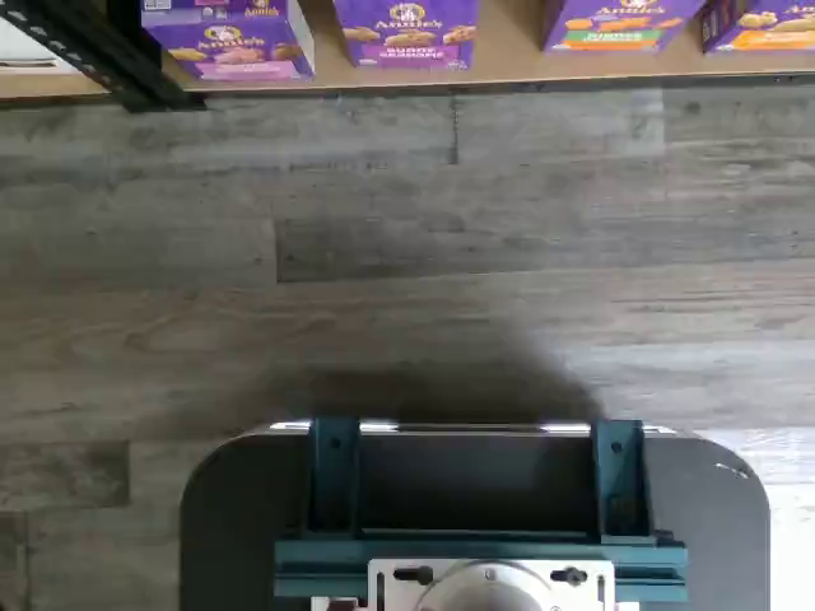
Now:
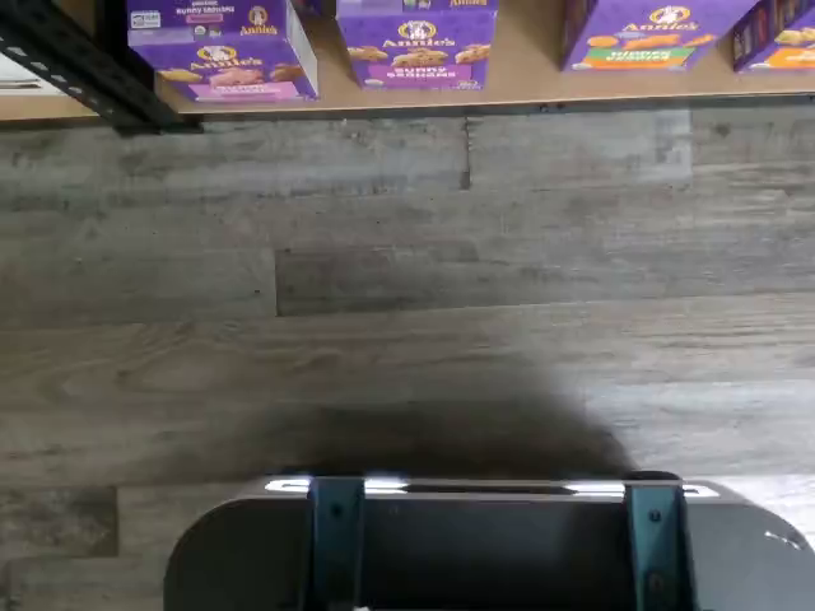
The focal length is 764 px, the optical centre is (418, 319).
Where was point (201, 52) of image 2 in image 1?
[208, 32]
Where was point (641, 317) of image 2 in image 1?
[616, 283]
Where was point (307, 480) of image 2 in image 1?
[307, 422]
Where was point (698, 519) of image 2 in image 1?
[656, 452]
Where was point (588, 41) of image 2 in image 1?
[566, 23]
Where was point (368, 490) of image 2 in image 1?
[363, 429]
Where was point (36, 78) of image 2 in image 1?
[53, 56]
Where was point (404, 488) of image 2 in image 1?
[394, 428]
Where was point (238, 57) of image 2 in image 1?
[242, 37]
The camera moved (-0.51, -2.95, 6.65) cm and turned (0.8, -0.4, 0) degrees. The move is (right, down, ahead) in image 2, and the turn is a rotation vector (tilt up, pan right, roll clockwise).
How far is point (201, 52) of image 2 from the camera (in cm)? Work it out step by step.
Same point in image 1: (208, 32)
Lens distortion: small
Without the rotation = (208, 32) rotated by (-0.8, 0.4, 0) degrees = (215, 45)
Parallax in x = 215 - 201 = 14 px
Pixels from centre = 215 - 418 = -203 px
Depth = (focal length * move right - pixels from centre * move ahead) / parallax = (764 * (-0.51) - (-203) * 6.65) / 14 = (-389.64 - (-1349.95)) / 14 = 960.31 / 14 = 68.6 cm
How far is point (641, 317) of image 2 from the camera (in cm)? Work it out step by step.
Same point in image 1: (616, 283)
Lens distortion: small
Without the rotation = (616, 283) rotated by (-0.8, 0.4, 0) degrees = (622, 294)
Parallax in y = 294 - 317 = -23 px
Pixels from centre = 294 - 319 = -25 px
Depth = (focal length * move down - pixels from centre * move ahead) / parallax = (764 * (-2.95) - (-25) * 6.65) / (-23) = (-2253.8 - (-166.25)) / (-23) = -2087.55 / (-23) = 90.8 cm
